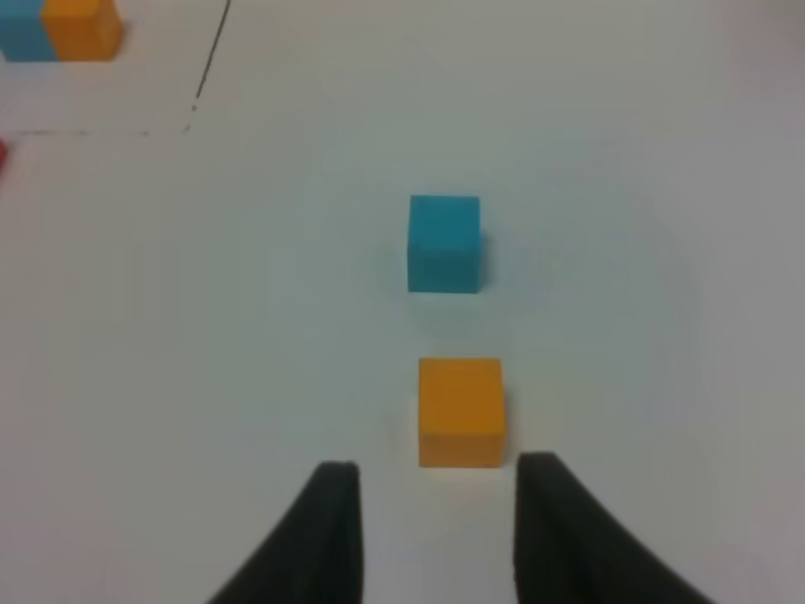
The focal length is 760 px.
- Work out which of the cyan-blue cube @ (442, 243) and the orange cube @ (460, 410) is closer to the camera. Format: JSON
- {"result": "orange cube"}
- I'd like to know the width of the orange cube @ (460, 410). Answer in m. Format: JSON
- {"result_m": 0.039}
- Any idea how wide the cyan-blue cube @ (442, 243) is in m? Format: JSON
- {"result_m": 0.040}
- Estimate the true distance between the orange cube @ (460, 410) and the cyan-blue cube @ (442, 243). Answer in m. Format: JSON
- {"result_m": 0.100}
